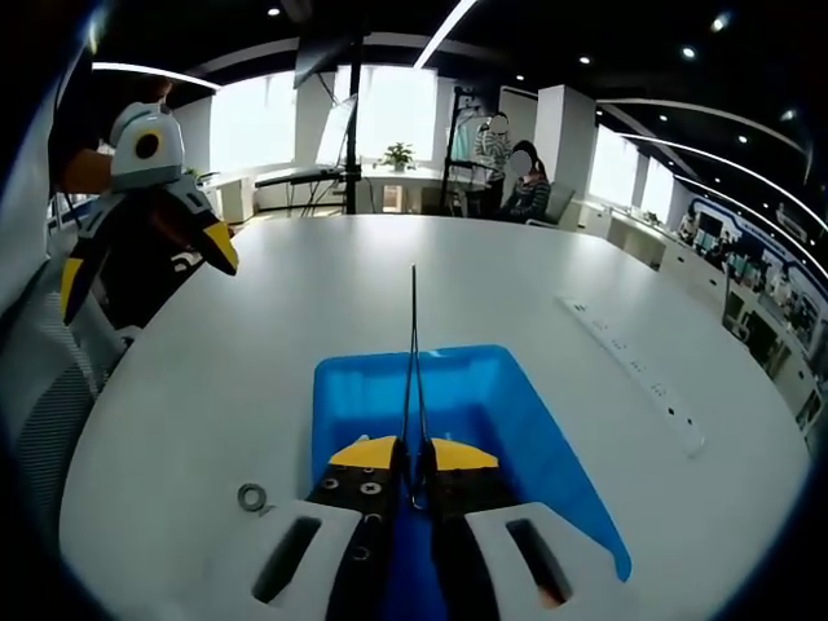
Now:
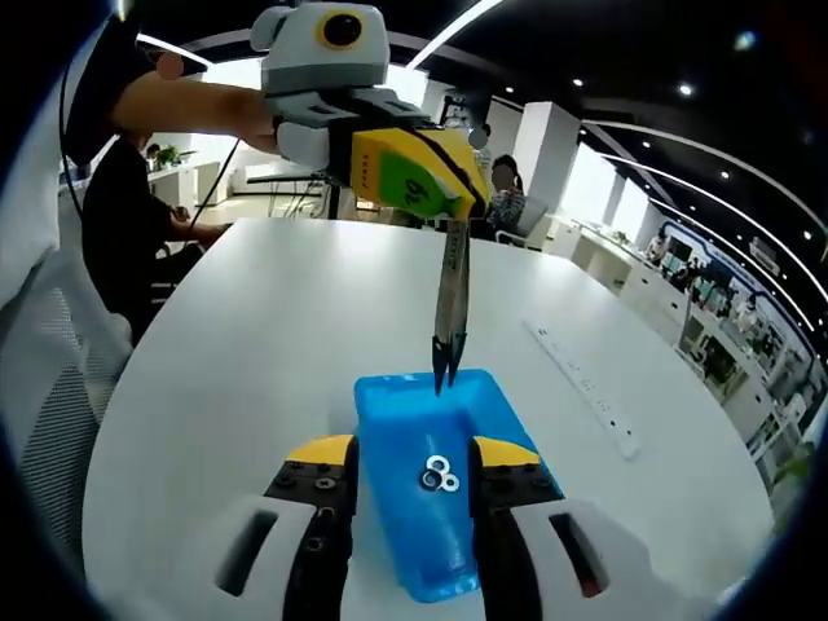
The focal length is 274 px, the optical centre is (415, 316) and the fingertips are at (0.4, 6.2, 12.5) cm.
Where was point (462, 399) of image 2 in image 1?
[476, 384]
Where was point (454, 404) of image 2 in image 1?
[467, 391]
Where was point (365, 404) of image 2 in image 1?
[328, 391]
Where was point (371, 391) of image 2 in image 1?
[338, 375]
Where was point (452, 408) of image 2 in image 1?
[464, 396]
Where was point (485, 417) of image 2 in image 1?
[506, 406]
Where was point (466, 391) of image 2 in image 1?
[481, 372]
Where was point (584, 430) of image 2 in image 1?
[638, 418]
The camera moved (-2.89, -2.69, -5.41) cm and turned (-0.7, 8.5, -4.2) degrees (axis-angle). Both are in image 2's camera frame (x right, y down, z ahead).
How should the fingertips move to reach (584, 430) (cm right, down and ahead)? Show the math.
Same point in image 1: (638, 418)
Lens distortion: too large to triangulate
Estimated depth: about 26.2 cm
Right of the camera: about 20.2 cm
Down from the camera: about 13.6 cm
Offset = (right, down, depth) - fingertips = (20.2, 13.6, 26.2) - (0.4, 6.2, 12.5) = (19.8, 7.4, 13.7) cm
Is that point where the fingertips would close? no
